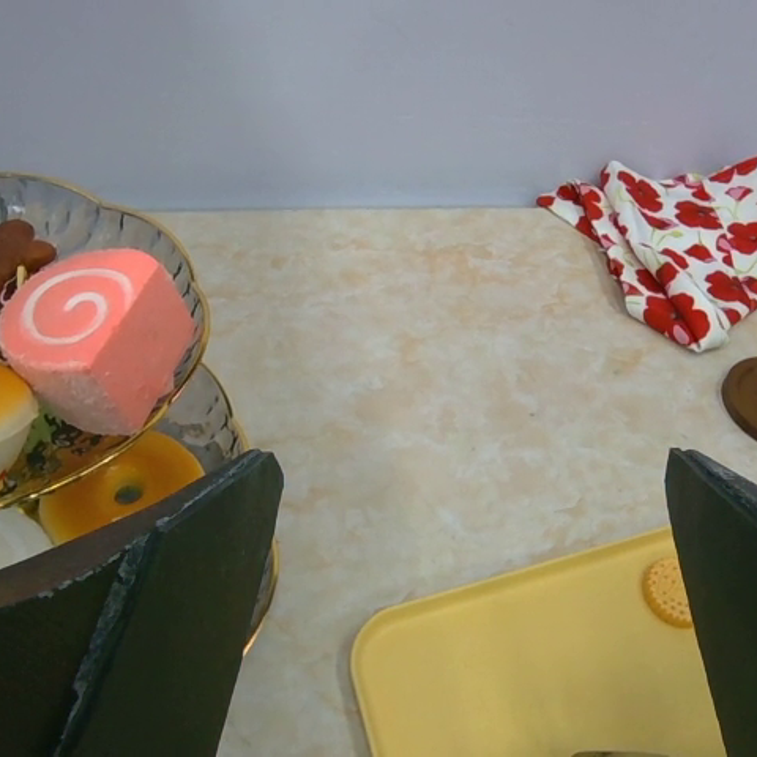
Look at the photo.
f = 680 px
Prompt: Which sideways direction, left or right, would bring the gripper nearer to the pink roll as the camera sees it?
Response: Left

Prompt: To close the horizontal gap between the brown biscuit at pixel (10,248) and the gripper by moving only the brown biscuit, should it be shifted left or right?
Response: Right

